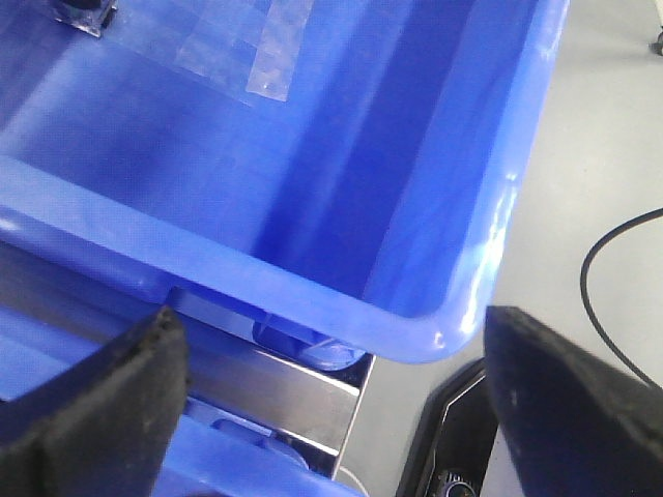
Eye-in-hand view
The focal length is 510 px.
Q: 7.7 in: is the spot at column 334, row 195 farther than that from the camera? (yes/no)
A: yes
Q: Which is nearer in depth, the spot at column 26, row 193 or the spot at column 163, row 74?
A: spot at column 26, row 193
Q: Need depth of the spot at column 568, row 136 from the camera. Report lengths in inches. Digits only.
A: 49
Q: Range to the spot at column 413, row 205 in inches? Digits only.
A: 13
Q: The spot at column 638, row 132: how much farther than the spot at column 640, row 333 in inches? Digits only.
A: 7
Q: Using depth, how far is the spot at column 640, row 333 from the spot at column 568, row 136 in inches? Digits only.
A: 19
